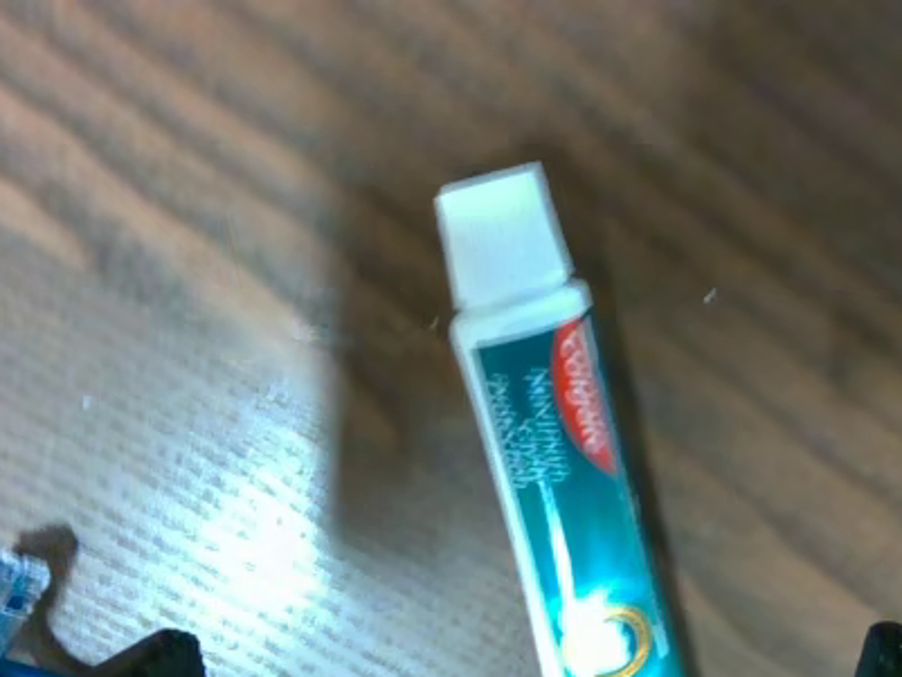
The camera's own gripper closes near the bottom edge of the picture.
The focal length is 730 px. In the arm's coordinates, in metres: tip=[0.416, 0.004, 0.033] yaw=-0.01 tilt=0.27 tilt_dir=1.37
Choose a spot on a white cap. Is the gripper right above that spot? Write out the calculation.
White cap: pixel (504, 250)
Spot straight below the gripper: (496, 540)
Gap right in the image: about 0.000 m
Gap up in the image: about 0.053 m
Image right, in the arm's axes = (cos(yaw), sin(yaw)) = (cos(-0.01), sin(-0.01)) = (1.000, -0.010)
Image up, in the arm's axes = (-sin(yaw), cos(yaw)) = (0.010, 1.000)
Move = gap right * image right + gap up * image up = 0.000 * (1.000, -0.010) + 0.053 * (0.010, 1.000) = (0.001, 0.053) m
New position = tip + move = (0.416, 0.004) + (0.001, 0.053) = (0.417, 0.057) m
Length of the move = sqrt(0.001^2 + 0.053^2) = 0.053 m
Lined up (within 0.02 m)? 0.053 >= 0.02, so no
